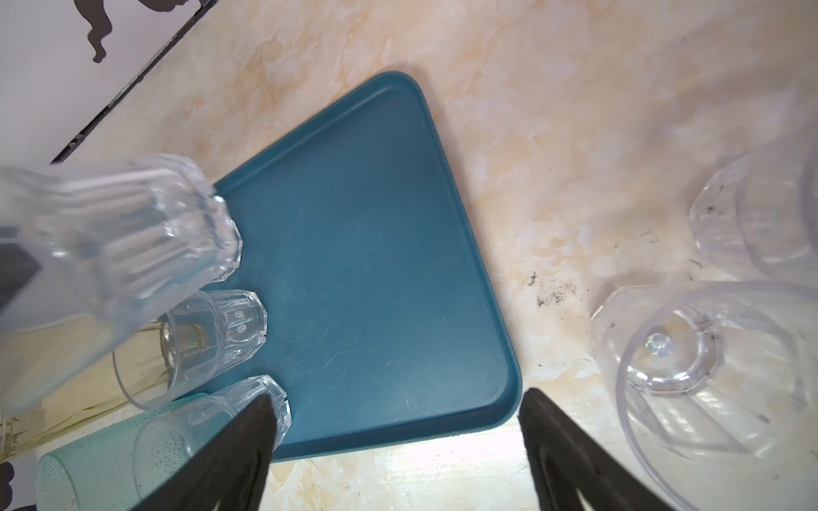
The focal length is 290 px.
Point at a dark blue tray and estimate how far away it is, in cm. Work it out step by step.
Position in the image: (387, 354)
Edges: (277, 142), (379, 445)
Size in pixels = sqrt((379 - 277)**2 + (445 - 142)**2) = 320 px
Actual size ~ 28.4 cm
Distance from the camera = focal length * actual size / size in pixels = 290 * 28.4 / 320 = 25.7 cm
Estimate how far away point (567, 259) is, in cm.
19.8
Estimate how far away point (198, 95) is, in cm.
35.7
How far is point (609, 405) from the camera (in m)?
0.187
